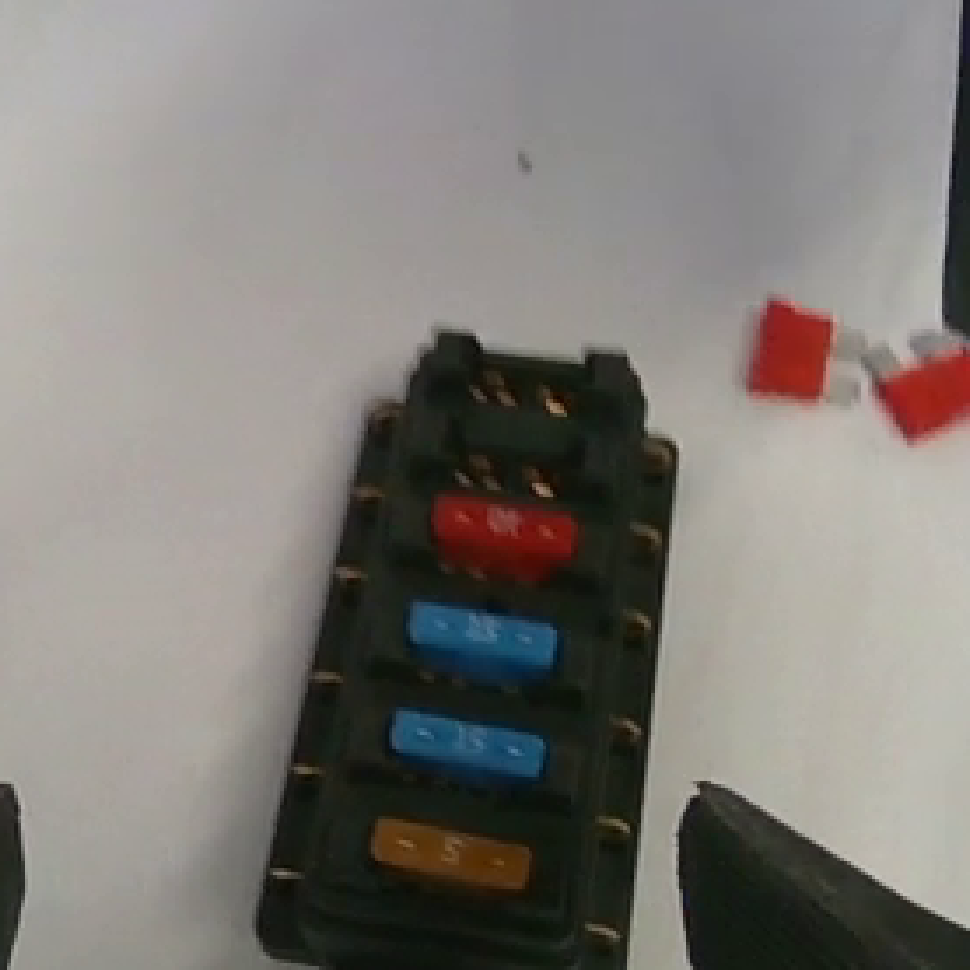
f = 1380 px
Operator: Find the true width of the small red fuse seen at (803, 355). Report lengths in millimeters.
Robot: ~19 mm
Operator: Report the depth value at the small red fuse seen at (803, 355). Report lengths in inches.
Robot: ~9.4 in
